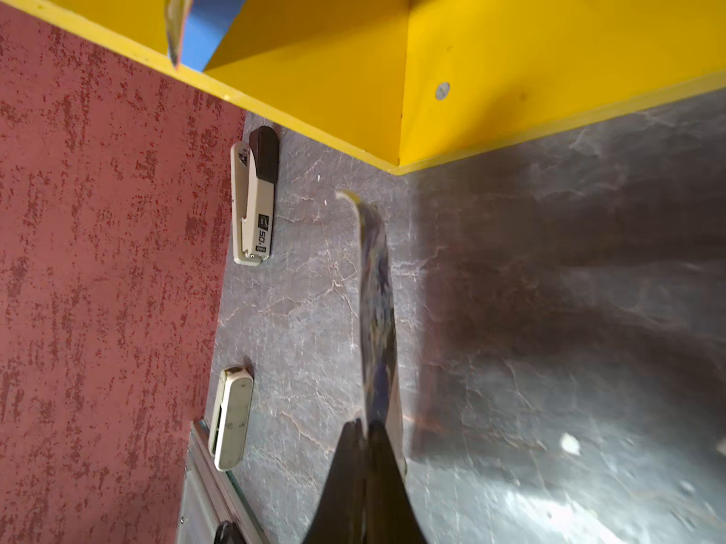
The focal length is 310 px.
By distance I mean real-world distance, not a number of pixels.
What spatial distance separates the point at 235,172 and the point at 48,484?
471mm

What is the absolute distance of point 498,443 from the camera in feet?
0.494

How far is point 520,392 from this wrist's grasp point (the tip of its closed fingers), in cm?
8.9

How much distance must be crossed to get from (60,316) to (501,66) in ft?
1.828

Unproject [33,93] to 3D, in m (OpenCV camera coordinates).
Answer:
(-0.402, -0.203, 0.366)

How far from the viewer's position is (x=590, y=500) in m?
0.123

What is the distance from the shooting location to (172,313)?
493 mm

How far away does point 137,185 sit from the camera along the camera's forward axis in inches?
17.47

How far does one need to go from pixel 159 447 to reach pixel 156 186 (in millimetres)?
392

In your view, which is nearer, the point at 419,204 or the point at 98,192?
the point at 419,204

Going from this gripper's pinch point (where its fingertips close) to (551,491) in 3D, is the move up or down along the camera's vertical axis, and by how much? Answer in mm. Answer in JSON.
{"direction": "down", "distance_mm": 39}

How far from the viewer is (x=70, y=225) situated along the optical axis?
0.401 m

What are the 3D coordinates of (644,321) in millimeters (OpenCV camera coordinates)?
(106, 17, 116)

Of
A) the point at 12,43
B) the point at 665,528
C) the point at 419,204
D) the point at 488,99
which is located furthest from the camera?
the point at 12,43

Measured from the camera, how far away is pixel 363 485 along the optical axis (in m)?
0.070

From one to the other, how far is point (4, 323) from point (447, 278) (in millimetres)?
529

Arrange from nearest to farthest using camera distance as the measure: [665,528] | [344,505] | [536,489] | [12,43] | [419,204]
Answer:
[344,505] → [665,528] → [536,489] → [419,204] → [12,43]

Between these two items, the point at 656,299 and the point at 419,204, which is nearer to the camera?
the point at 656,299

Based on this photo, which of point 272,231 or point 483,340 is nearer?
point 483,340

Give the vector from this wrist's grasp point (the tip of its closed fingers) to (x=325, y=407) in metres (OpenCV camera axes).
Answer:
(-0.032, 0.056, 0.161)

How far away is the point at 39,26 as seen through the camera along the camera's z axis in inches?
14.27

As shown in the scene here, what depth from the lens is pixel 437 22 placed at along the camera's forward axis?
18.5cm

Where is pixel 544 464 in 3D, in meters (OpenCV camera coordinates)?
(0.079, 0.078, 0.135)

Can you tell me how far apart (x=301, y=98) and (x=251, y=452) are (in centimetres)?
35.3

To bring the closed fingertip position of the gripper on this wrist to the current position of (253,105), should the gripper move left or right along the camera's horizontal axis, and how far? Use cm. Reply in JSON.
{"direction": "left", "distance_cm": 5.0}

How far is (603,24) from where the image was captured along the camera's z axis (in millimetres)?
125

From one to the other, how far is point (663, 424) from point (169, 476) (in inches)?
25.69
